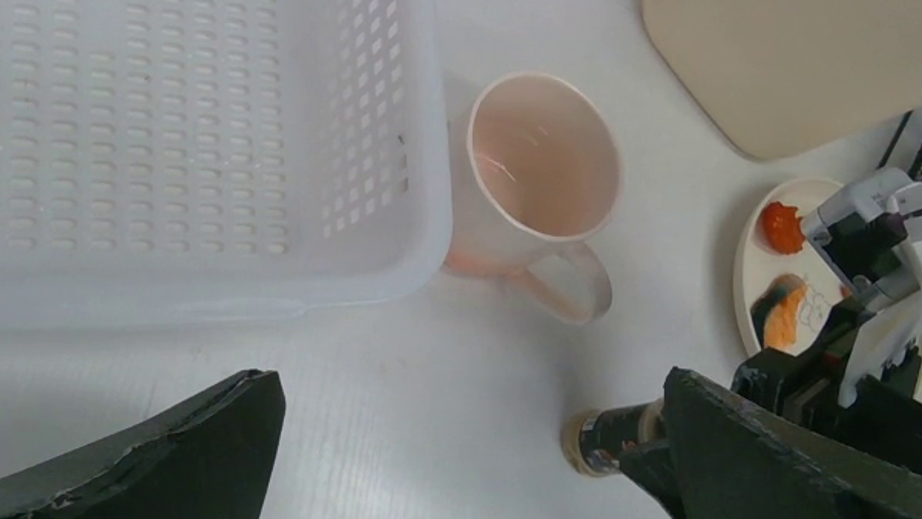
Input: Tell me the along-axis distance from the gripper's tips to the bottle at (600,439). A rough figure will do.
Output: 4 inches along the approach axis.
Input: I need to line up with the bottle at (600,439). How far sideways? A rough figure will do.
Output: Approximately 3 inches right.
